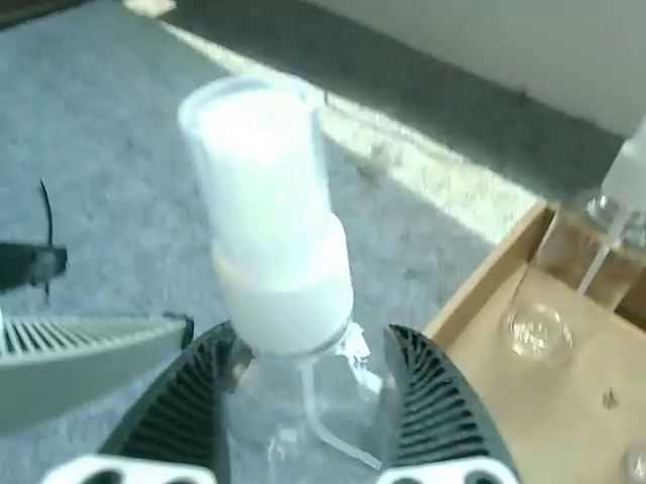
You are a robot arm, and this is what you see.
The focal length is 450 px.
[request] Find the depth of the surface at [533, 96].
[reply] About 40.6 centimetres from the camera.
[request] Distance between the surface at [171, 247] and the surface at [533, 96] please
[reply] Best guess: 33.1 centimetres.
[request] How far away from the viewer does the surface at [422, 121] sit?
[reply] 38.5 centimetres, roughly.
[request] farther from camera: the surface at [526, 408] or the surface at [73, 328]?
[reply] The farther one is the surface at [526, 408].
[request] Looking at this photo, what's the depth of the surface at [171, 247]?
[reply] Its depth is about 29.8 centimetres.
